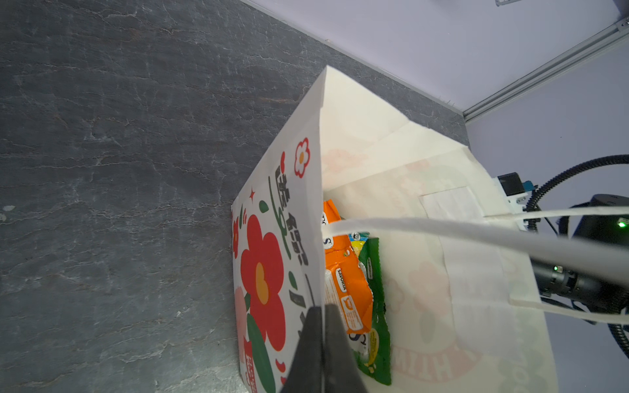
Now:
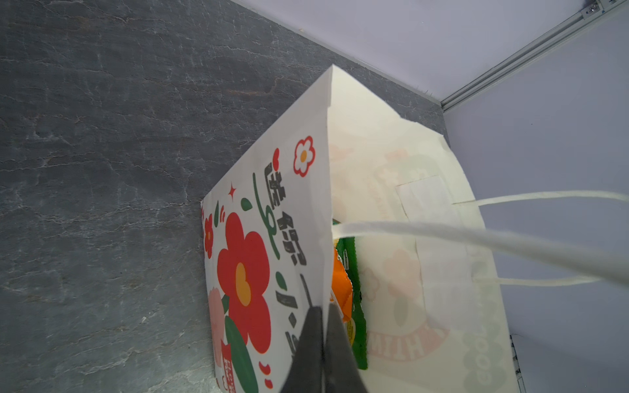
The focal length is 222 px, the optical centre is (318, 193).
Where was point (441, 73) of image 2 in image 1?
[464, 84]
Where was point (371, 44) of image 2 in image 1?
[395, 54]
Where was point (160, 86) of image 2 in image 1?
[199, 93]
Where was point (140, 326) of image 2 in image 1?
[175, 319]
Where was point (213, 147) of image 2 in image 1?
[244, 152]
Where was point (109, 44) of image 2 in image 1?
[156, 53]
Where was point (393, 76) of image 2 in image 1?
[415, 86]
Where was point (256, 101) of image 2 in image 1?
[285, 108]
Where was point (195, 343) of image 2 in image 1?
[224, 341]
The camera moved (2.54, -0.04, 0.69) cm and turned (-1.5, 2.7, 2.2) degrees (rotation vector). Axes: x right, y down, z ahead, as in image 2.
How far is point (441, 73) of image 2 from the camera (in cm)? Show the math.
Same point in image 1: (464, 84)
Lens distortion: small, but non-square pixels can throw off triangulation
Estimated depth: about 69.2 cm
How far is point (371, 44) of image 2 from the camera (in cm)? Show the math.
Same point in image 1: (395, 54)
Lens distortion: small, but non-square pixels can throw off triangulation
Estimated depth: about 57.5 cm
